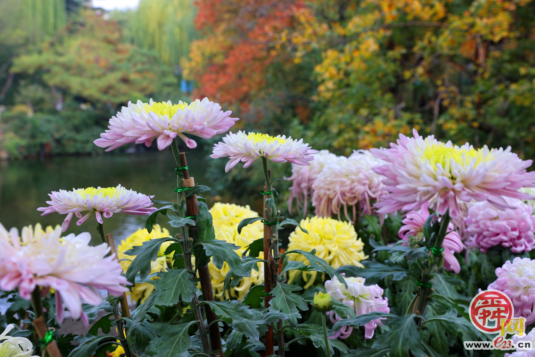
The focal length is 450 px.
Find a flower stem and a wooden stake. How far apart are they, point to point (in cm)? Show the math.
Flower stem: at (188, 252), depth ≈ 45.3 cm
Wooden stake: at (115, 253), depth ≈ 47.9 cm
Gap in the image plane ≈ 8.3 cm
Depth gap = 47.9 - 45.3 = 2.6 cm
Straight-line distance = √(gap in the image plane² + depth gap²) = √(8.3² + 2.6²) = 8.7 cm
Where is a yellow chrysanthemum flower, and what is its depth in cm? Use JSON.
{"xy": [243, 240], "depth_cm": 66.3}
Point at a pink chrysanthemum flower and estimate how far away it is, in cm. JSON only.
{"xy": [165, 123], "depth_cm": 41.2}
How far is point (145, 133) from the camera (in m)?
0.42
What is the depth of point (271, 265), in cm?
50.4
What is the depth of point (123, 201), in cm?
44.5
